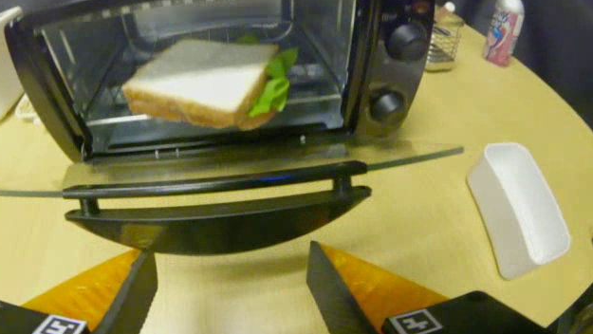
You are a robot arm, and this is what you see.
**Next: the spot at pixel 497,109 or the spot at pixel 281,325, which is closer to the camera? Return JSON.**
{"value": "spot at pixel 281,325"}

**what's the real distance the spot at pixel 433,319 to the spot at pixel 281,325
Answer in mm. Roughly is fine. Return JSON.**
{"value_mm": 156}

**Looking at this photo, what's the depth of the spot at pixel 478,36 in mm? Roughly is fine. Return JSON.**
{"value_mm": 583}

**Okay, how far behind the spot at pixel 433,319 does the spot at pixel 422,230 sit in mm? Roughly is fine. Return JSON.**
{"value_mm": 194}

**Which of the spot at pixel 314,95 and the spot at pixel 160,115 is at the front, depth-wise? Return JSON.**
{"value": "spot at pixel 160,115"}

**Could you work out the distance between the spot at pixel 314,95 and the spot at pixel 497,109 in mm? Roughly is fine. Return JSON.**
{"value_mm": 318}

